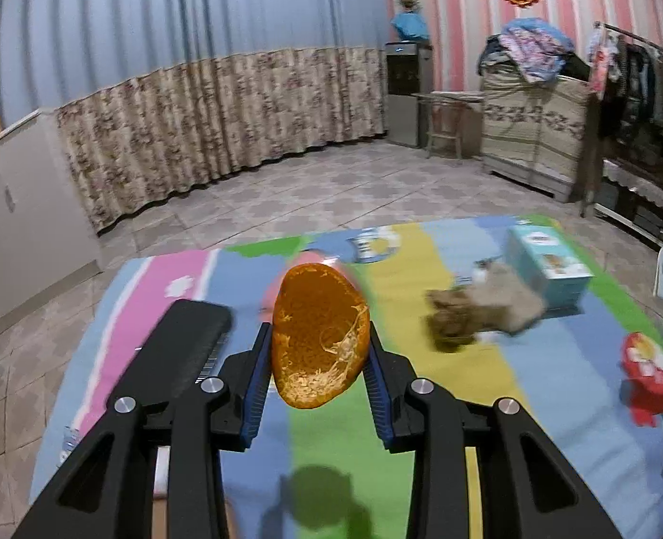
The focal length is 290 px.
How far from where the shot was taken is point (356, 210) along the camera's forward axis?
1.542 m

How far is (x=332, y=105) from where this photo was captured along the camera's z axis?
93.19 inches

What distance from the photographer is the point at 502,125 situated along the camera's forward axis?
64.66 inches

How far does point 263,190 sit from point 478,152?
1840 millimetres

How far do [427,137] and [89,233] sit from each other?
2.712 metres

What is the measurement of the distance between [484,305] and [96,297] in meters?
1.505

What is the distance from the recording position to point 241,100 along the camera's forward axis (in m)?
1.873

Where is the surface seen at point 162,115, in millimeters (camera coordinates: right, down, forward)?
(-1129, -1031, 1554)

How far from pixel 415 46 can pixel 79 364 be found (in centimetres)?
286.9

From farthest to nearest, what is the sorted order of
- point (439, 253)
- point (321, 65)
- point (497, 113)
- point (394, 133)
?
point (394, 133)
point (321, 65)
point (497, 113)
point (439, 253)

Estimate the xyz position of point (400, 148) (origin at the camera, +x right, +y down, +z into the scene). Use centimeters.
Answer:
(63.7, -109.3, 249.3)

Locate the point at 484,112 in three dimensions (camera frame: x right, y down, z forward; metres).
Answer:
(1.135, -1.125, 1.726)

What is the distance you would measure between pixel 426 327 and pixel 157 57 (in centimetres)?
216.0

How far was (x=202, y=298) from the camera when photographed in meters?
0.313

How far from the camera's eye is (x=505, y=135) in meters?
1.664

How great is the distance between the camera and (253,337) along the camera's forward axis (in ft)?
0.888

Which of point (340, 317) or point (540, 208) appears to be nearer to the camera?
point (340, 317)

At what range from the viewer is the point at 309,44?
1.928 m

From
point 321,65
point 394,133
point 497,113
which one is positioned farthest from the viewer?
point 394,133

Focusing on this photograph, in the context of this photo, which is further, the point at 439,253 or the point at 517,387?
the point at 439,253

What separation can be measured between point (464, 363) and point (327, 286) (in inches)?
7.30

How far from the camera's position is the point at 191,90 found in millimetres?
1578

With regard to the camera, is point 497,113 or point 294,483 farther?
point 497,113
